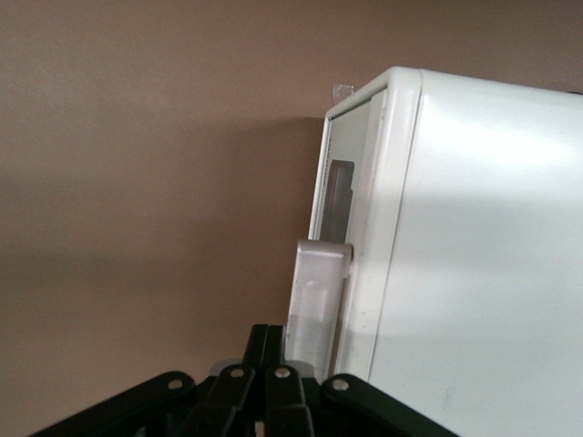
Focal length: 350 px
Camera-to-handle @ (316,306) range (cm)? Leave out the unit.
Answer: 17.3
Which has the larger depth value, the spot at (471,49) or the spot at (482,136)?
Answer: spot at (471,49)
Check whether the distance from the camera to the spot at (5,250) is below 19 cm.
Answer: No
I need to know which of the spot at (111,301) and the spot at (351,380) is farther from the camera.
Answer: spot at (111,301)
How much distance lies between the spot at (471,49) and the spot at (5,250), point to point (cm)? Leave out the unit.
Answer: 49.5
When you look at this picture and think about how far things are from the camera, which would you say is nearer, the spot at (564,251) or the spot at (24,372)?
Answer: spot at (564,251)
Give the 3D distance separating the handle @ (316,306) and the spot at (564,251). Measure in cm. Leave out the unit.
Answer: 11.8
